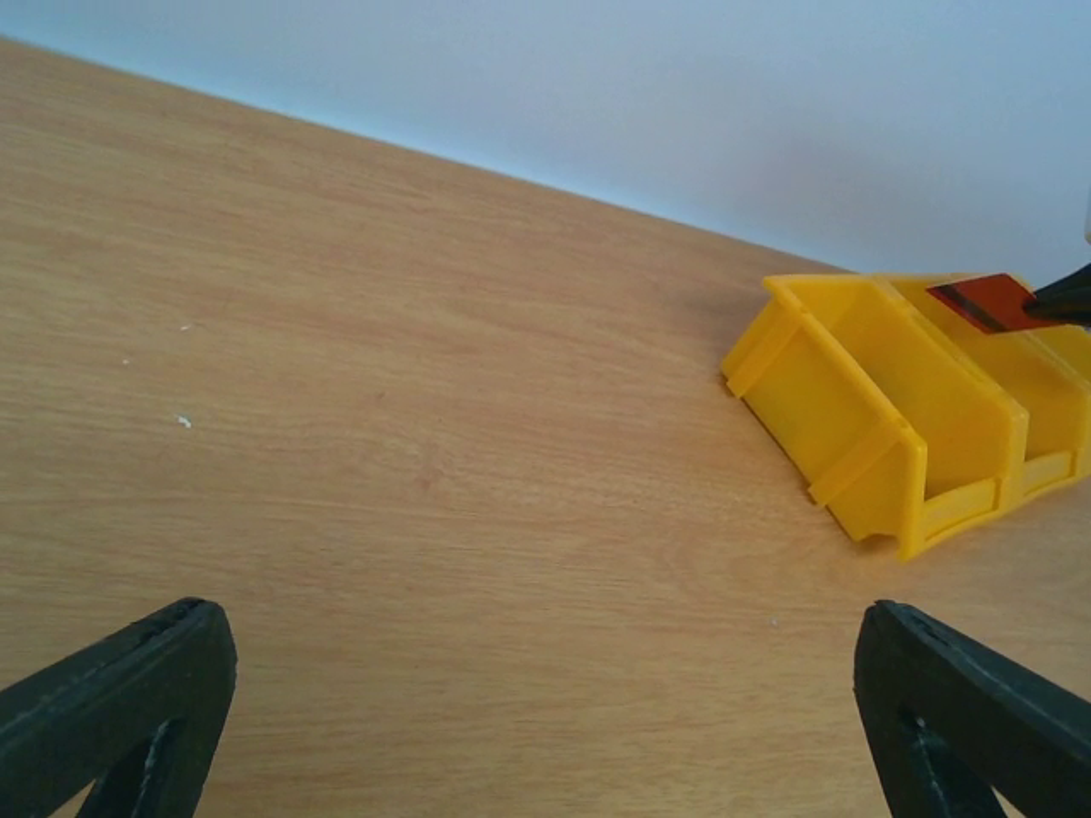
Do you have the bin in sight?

Yes

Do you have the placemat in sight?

No

